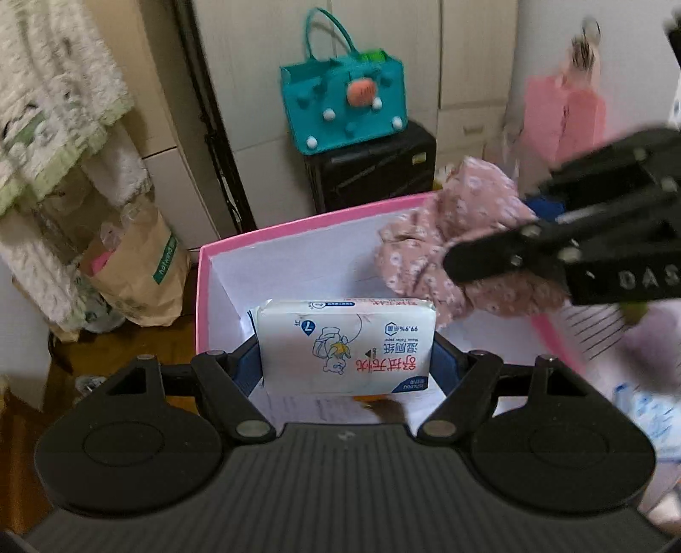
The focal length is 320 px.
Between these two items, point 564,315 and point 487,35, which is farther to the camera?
point 487,35

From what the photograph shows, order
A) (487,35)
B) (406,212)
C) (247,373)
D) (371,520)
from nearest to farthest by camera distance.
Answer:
(371,520) < (247,373) < (406,212) < (487,35)

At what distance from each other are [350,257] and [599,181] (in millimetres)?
198

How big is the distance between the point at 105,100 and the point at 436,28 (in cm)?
95.6

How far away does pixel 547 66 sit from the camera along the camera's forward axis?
2.486ft

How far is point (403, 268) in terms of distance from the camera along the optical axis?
0.158m

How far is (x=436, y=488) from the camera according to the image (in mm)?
41

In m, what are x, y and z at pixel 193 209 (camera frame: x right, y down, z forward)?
(-0.544, -0.191, 1.056)

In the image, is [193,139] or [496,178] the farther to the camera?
[193,139]

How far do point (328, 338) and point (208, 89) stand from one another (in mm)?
852

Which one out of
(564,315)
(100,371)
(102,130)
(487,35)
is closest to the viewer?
(564,315)

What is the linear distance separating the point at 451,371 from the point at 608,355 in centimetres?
27.9

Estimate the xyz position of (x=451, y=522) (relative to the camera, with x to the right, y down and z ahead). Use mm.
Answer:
(16, 39, 34)

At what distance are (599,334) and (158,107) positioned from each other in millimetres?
1125

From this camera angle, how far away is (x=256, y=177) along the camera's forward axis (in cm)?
94.3

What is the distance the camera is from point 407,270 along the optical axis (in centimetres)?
15.7

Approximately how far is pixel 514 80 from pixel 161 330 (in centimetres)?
165.5

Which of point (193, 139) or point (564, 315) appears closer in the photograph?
point (564, 315)

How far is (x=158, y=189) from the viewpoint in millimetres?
956

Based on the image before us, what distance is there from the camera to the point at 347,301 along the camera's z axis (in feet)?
0.443

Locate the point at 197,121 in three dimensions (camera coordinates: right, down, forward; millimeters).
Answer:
(-517, -502, 963)

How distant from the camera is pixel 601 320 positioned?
268 millimetres

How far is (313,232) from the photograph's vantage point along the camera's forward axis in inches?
9.42
